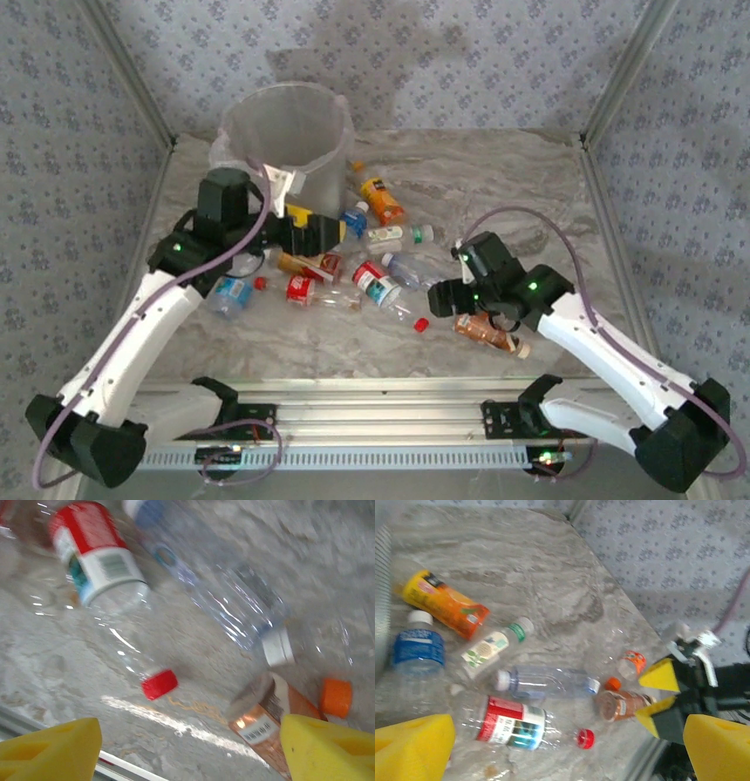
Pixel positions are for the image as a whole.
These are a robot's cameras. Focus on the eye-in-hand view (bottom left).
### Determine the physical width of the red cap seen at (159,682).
18 millimeters

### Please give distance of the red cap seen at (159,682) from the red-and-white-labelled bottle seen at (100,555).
120 millimeters

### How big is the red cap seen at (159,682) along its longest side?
32 millimeters

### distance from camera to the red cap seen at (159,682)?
196 millimeters

